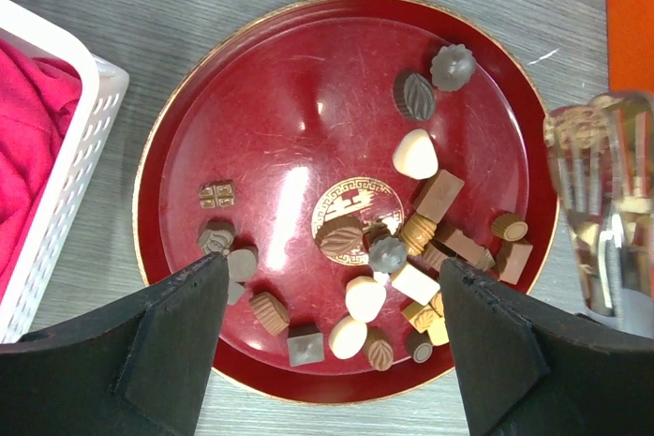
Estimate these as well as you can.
If something struck the white basket at (39, 37) on its right as seen in the photo, would the white basket at (39, 37) move toward the edge or the middle of the frame?
A) the edge
B) the middle
-> A
If this image were projected onto a see-through screen, is the white basket at (39, 37) on the right or left for viewers behind the screen?
A) right
B) left
-> A
